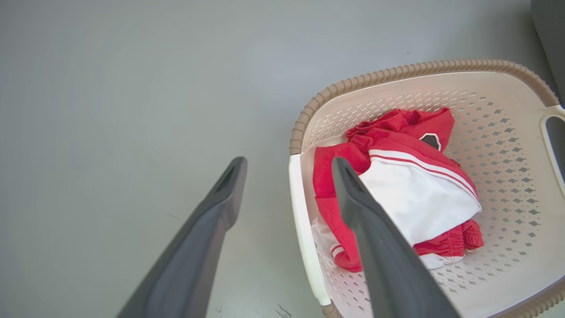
farther item, the spot at (367,260) vs the spot at (507,265): The spot at (507,265).
distance between the spot at (507,265) and the spot at (313,73): 32.7 centimeters.
estimated 3D distance, the spot at (491,158) to the spot at (317,114): 22.8 centimeters.
camera-to-spot at (430,225) distance: 24.7 centimeters.
lens-to-spot at (491,158) distance: 24.8 centimeters.
the spot at (313,73) depth: 33.8 centimeters.
the spot at (344,28) depth: 35.6 centimeters.
the spot at (317,114) depth: 19.6 centimeters.
